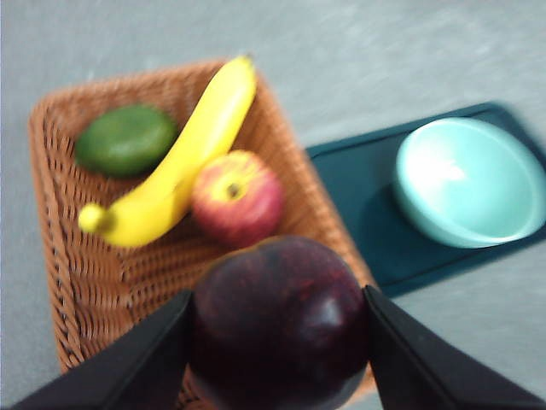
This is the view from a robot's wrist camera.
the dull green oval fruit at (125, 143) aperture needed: 5.7 centimetres
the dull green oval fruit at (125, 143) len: 8.2 centimetres
